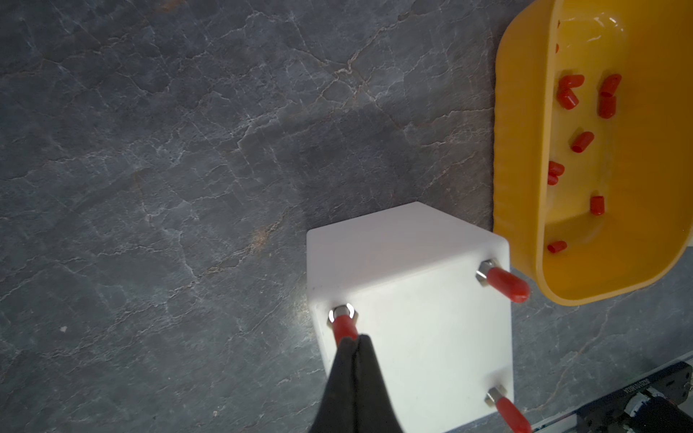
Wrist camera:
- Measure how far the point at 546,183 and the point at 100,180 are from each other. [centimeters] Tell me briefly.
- Close to 32.8 cm.
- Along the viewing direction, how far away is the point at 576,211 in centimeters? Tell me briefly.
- Maybe 26.6 cm.
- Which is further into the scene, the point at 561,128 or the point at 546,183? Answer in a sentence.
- The point at 561,128 is further.
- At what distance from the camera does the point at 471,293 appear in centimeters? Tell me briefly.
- Roughly 12.7 cm.
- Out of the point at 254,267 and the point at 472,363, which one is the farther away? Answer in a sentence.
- That's the point at 254,267.
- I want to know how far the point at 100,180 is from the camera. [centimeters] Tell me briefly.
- 18.0 cm from the camera.
